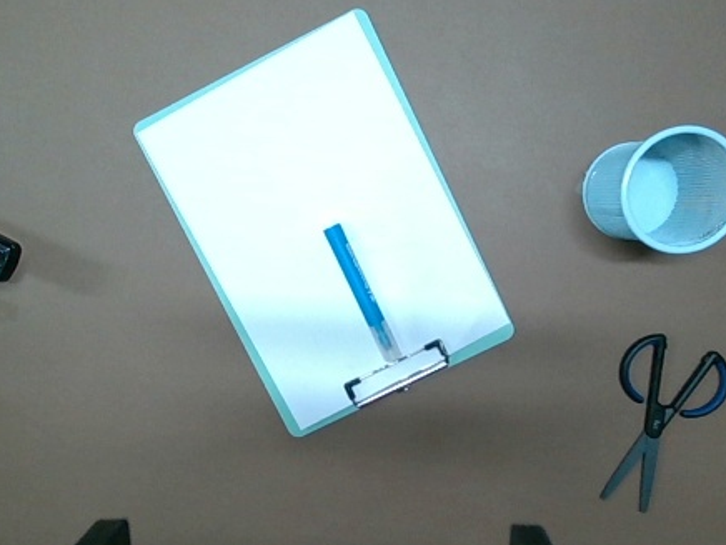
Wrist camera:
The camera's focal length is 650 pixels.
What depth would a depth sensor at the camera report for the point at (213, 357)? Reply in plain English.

The distance from the camera to the point at (213, 357) is 22.7 inches.

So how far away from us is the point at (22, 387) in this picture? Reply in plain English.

The distance from the camera to the point at (22, 387) is 23.1 inches.

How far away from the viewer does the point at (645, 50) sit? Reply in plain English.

From where the picture was taken, the point at (645, 50) is about 21.4 inches away.

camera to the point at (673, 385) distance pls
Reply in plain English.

The z-distance from the camera to the point at (673, 385) is 22.2 inches.

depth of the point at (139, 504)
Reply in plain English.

Measured from the camera, the point at (139, 504) is 23.3 inches away.

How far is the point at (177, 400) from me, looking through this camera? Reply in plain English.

Relative to the camera, the point at (177, 400) sits at a depth of 22.9 inches.

